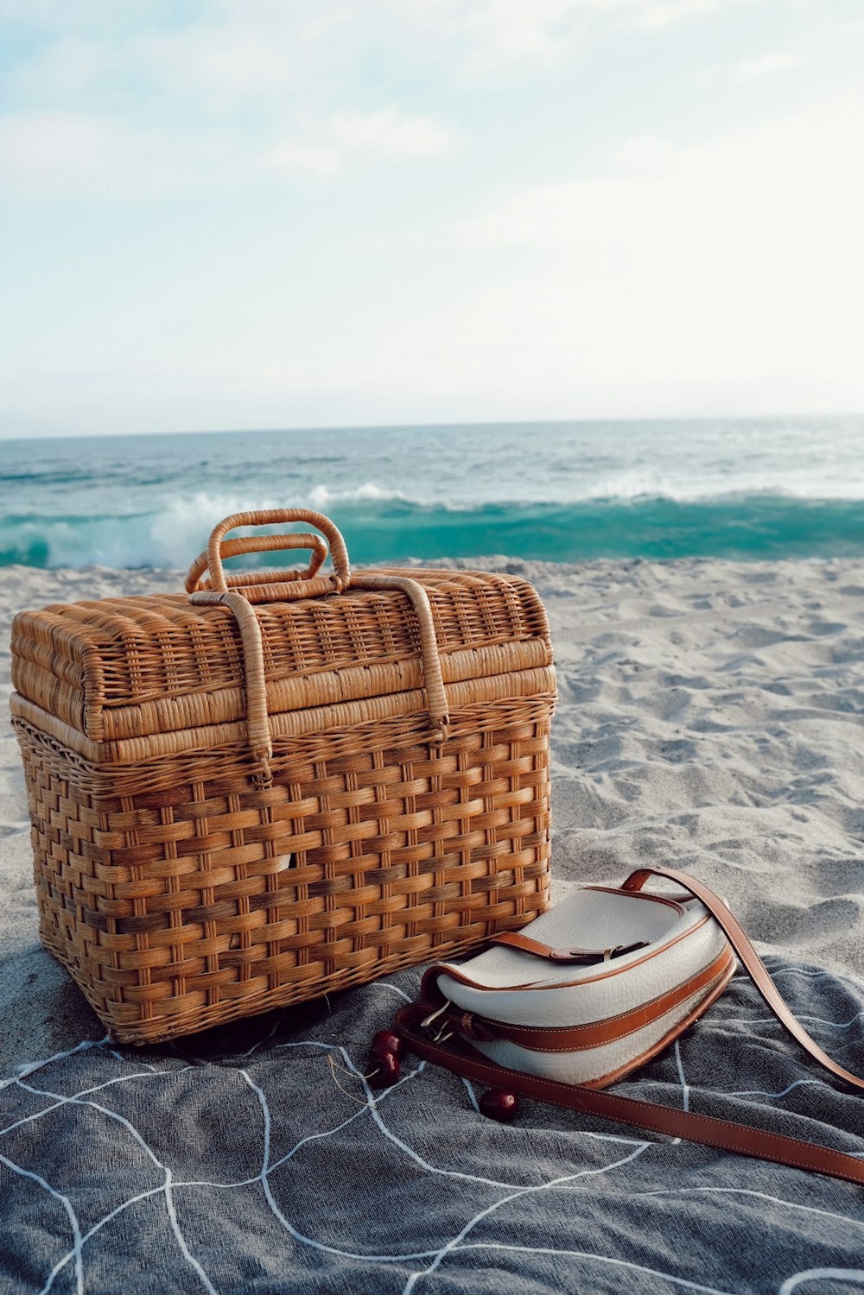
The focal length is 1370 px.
1. Please work out how wide the wicker picnic basket at (280, 777) is. Measure in inches. Number only.
16.6
2. wondering how long the basket lid at (303, 658) is
Measure in inches. Number only.
16.1
